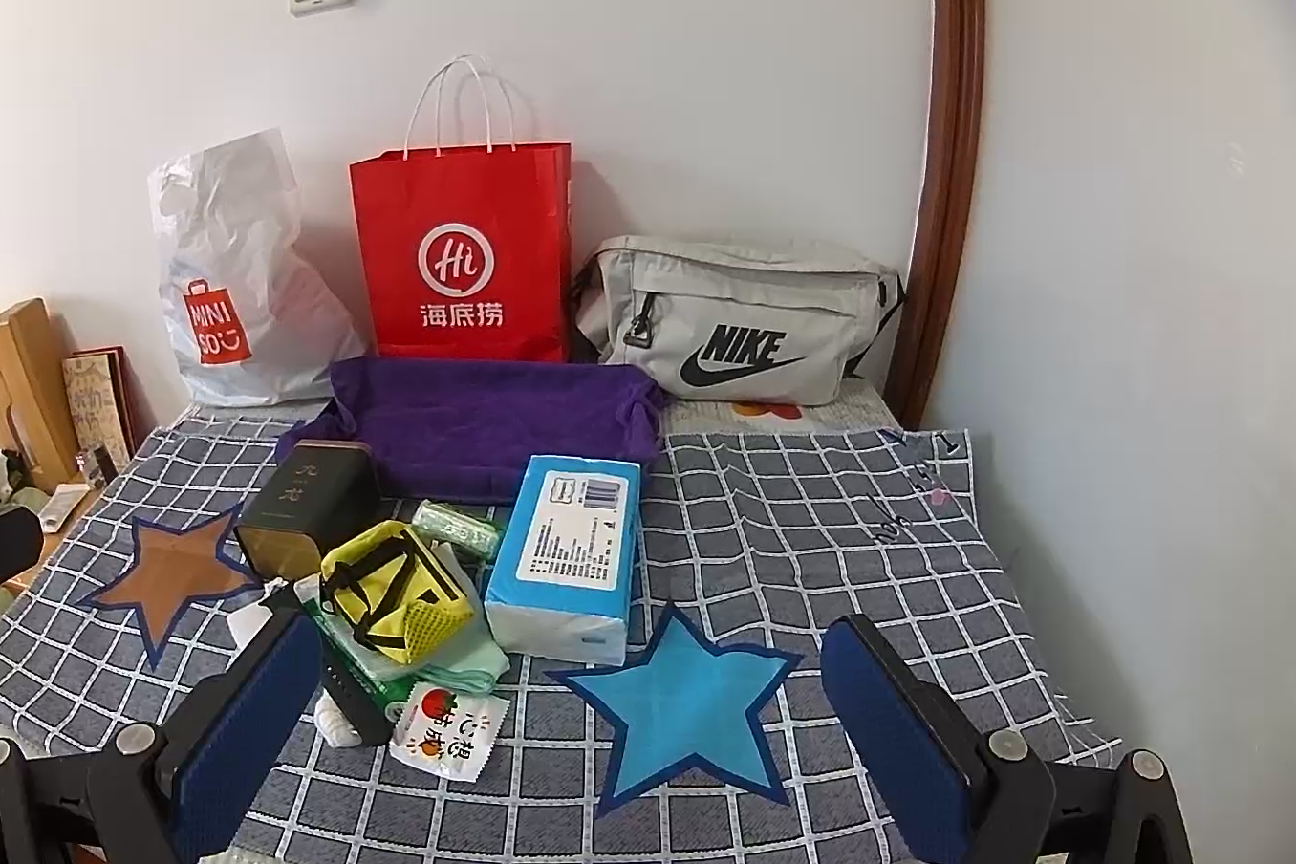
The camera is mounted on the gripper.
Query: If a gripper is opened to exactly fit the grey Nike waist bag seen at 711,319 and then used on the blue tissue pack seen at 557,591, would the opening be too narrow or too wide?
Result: Too wide
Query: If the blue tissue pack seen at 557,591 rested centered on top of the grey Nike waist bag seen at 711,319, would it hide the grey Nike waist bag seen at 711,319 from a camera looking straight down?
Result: No
